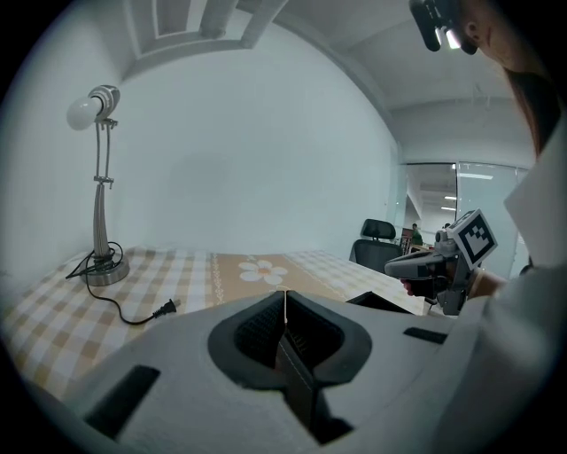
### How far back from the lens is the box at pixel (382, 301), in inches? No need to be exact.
7 inches

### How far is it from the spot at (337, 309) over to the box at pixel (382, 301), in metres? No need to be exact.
0.20 metres

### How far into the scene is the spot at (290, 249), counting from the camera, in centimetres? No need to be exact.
71 centimetres

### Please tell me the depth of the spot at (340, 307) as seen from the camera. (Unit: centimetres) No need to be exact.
7 centimetres

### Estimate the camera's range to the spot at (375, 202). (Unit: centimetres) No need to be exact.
122 centimetres

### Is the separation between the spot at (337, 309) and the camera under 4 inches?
Yes

